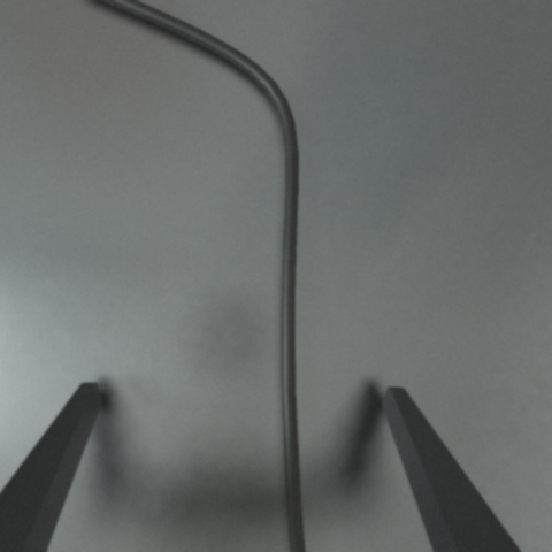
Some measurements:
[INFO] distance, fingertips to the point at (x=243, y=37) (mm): 147
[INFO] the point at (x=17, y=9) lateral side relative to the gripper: left
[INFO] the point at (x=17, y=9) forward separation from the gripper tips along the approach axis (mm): 107
